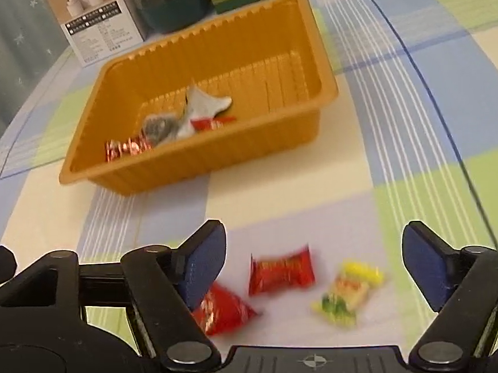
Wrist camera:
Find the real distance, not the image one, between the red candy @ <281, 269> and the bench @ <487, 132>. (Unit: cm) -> 20 cm.
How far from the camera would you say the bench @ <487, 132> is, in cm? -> 34 cm.
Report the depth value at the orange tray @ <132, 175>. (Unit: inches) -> 15 in.
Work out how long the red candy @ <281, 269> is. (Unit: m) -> 0.05 m.
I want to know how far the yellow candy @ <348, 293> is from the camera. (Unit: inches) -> 10 in.
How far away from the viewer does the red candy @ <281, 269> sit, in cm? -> 28 cm.
